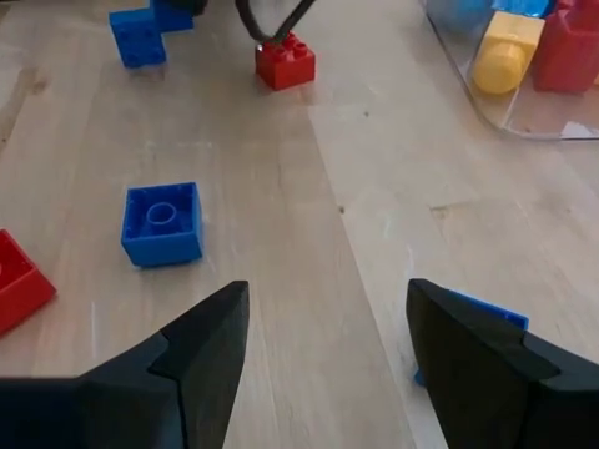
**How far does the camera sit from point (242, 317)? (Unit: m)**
0.094 metres

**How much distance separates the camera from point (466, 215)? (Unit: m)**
0.211 metres

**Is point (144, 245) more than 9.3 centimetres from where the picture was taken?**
Yep

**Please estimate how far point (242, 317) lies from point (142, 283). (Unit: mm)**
106 millimetres

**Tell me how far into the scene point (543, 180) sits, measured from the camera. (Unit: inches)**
9.0 inches

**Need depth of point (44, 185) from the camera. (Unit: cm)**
22.1 centimetres

